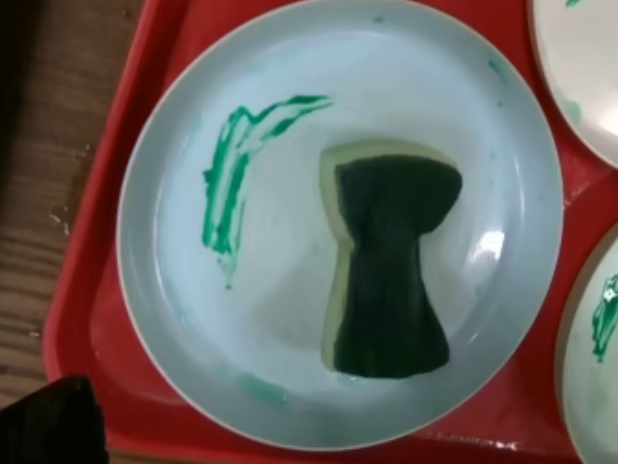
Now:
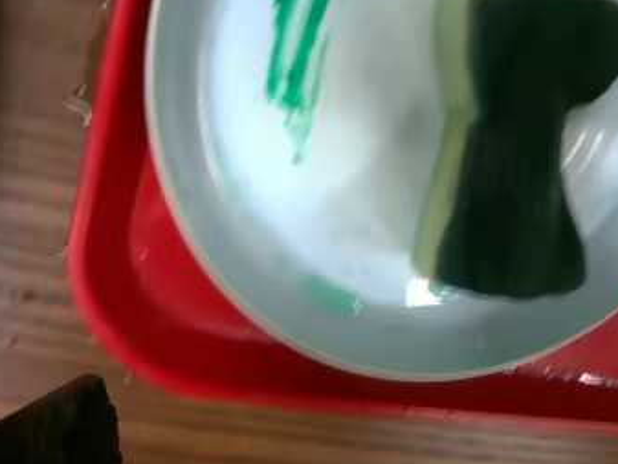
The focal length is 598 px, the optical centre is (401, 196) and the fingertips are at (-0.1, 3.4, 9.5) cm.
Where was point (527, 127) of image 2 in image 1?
[389, 252]
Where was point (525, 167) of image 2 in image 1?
[389, 282]
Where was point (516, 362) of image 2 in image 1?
[406, 430]
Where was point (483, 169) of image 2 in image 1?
[360, 285]
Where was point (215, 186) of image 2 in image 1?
[168, 312]
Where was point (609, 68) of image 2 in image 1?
[441, 207]
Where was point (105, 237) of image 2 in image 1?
[72, 325]
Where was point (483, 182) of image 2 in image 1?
[361, 294]
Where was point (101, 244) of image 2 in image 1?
[70, 328]
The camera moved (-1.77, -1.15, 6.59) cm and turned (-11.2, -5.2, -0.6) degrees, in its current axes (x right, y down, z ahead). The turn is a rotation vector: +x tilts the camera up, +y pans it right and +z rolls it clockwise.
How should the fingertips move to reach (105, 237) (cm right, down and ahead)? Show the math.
Match in image 1: (72, 325)
Lens distortion: small
Without the rotation = (72, 325) rotated by (11.2, 5.2, 0.6) degrees = (145, 200)
Shift in x = 145 − 105 = 40 px
Pixels from centre = 145 − 401 = -256 px
Depth = (focal length × move right − pixels from centre × move ahead) / shift = (598 × (-1.77) − (-256) × 6.59) / 40 = (-1058.46 − (-1687.04)) / 40 = 628.58 / 40 = 15.7 cm
Right of the camera = (x − centre x) × depth / focal length = (105 − 401) × 15.7 / 598 = -7.8 cm
Down from the camera = (y − centre y) × depth / focal length = (237 − 196) × 15.7 / 598 = 1.1 cm
From the fingertips = (right, down, depth) − fingertips = (-7.8, 1.1, 15.7) − (-0.1, 3.4, 9.5) = (-7.7, -2.3, 6.2) cm
Between the fingers? no
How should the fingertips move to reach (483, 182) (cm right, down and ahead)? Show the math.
Match in image 1: (361, 294)
Lens distortion: small
Without the rotation = (361, 294) rotated by (11.2, 5.2, 0.6) degrees = (415, 176)
Shift in x = 415 − 483 = -68 px
Pixels from centre = 415 − 401 = 14 px
Depth = (focal length × move right − pixels from centre × move ahead) / shift = (598 × (-1.77) − 14 × 6.59) / (-68) = (-1058.46 − 92.26) / (-68) = -1150.72 / (-68) = 16.9 cm
Right of the camera = (x − centre x) × depth / focal length = (483 − 401) × 16.9 / 598 = 2.3 cm
Down from the camera = (y − centre y) × depth / focal length = (182 − 196) × 16.9 / 598 = -0.4 cm
From the fingertips = (right, down, depth) − fingertips = (2.3, -0.4, 16.9) − (-0.1, 3.4, 9.5) = (2.4, -3.8, 7.4) cm
Between the fingers? no
